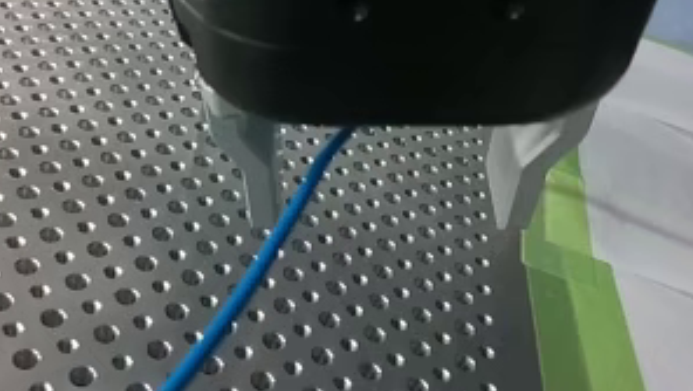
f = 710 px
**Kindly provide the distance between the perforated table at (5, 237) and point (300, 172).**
0.148 m

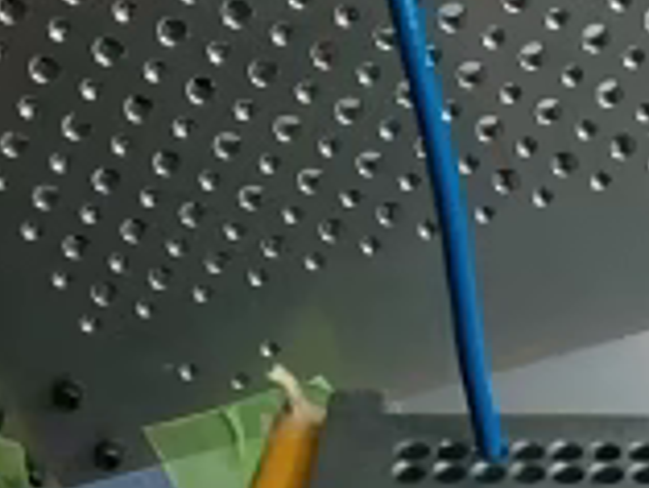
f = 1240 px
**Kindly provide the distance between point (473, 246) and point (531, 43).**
0.074 m

